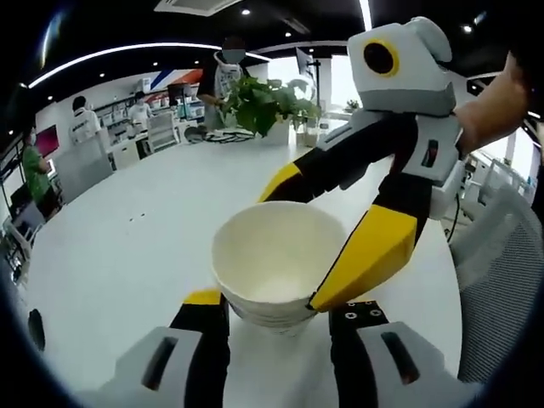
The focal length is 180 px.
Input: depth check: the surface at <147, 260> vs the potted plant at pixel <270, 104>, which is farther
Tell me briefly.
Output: The potted plant at pixel <270, 104>, by depth.
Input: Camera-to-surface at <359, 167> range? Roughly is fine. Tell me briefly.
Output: Maybe 13 centimetres.
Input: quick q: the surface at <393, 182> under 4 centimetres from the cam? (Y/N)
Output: N.
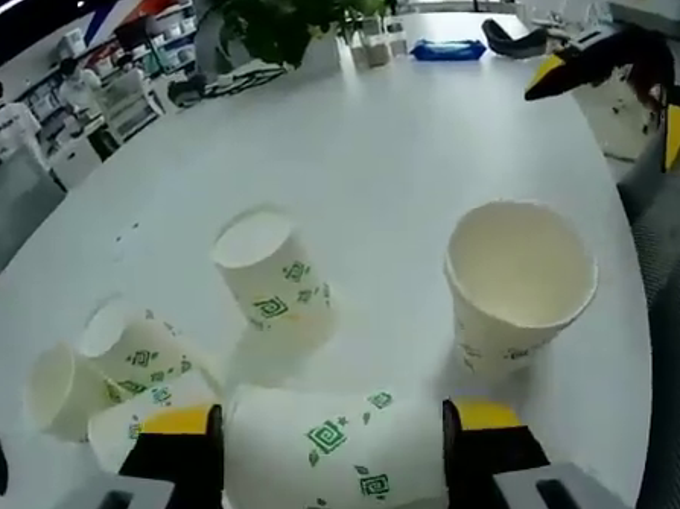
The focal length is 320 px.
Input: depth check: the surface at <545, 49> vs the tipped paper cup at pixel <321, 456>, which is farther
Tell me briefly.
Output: The surface at <545, 49>, by depth.
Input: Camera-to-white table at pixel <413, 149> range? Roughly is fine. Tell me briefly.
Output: Maybe 37 centimetres.
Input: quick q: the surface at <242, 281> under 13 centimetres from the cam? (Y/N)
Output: N.
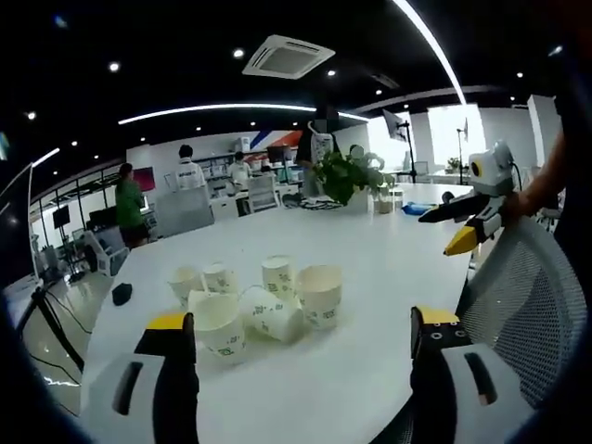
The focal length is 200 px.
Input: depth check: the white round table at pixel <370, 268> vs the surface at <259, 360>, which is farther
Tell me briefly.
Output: The white round table at pixel <370, 268>, by depth.
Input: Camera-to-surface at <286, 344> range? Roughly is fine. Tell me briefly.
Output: Maybe 25 centimetres.
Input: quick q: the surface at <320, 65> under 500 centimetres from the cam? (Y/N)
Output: Y.
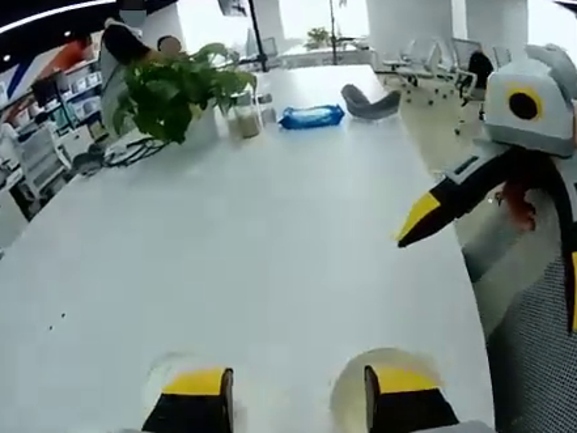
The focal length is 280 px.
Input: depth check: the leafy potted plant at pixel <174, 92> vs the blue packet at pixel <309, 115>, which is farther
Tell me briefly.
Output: The blue packet, by depth.
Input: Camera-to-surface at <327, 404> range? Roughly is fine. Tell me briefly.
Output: Maybe 21 centimetres.
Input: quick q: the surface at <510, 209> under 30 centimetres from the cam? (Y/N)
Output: Y.
